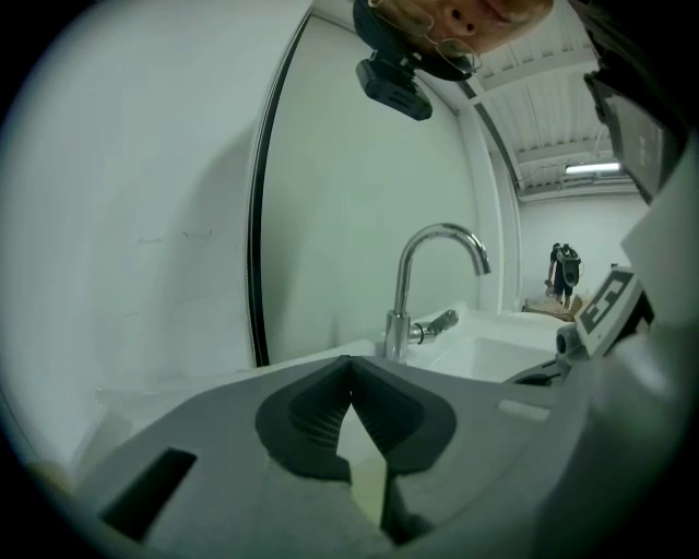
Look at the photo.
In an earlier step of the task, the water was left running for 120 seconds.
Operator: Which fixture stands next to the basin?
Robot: A curved metal faucet
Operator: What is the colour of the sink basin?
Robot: The sink basin is white.
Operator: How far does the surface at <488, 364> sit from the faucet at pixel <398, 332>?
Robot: about 14.2 inches
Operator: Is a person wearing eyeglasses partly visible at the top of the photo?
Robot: Yes, part of the face of a person wearing eyeglasses is visible at the top.
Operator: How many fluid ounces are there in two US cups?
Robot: There are 16 US fluid ounces in two US cups.
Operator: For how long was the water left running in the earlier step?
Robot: 120 seconds
